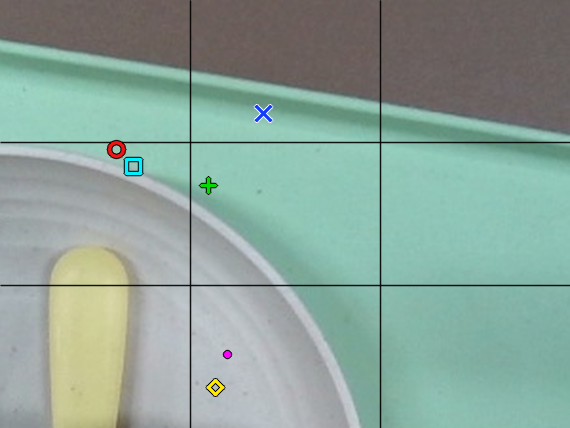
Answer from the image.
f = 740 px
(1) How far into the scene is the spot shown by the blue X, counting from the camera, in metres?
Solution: 0.215 meters.
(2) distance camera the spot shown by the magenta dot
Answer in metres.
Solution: 0.209 meters.
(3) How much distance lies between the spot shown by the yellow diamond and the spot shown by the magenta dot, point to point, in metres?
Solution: 0.010 meters.
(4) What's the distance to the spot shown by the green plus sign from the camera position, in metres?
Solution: 0.214 meters.
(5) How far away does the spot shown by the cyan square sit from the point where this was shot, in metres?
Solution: 0.213 meters.
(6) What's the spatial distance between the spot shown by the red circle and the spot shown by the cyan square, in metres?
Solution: 0.007 meters.
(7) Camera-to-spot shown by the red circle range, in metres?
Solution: 0.213 meters.
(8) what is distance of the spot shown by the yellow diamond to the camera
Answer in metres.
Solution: 0.209 meters.
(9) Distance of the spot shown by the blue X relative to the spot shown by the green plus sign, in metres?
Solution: 0.026 meters.
